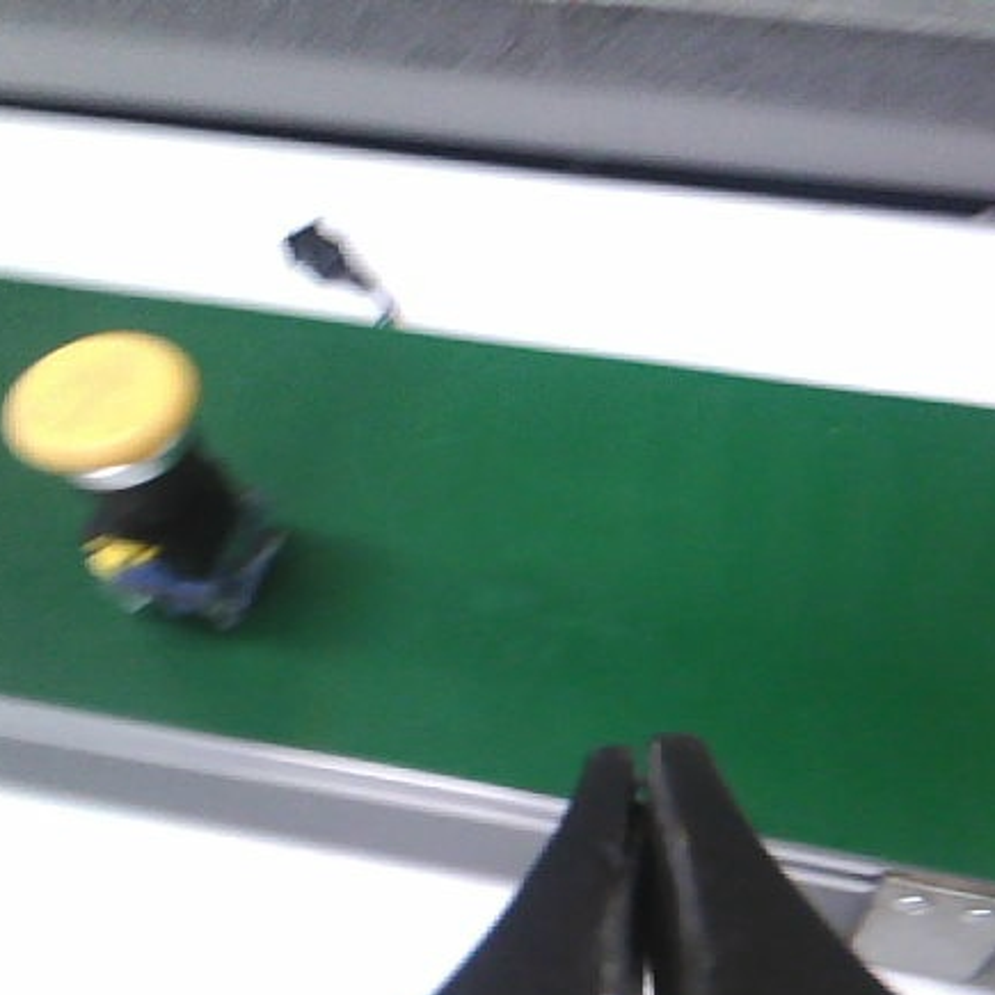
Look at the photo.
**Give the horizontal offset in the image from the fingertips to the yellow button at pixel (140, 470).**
Left: 11 cm.

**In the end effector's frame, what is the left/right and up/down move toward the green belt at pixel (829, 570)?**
Right: 5 cm, down: 5 cm.

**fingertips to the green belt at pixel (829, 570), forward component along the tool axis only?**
18 cm.

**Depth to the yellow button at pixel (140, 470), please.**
25 cm.

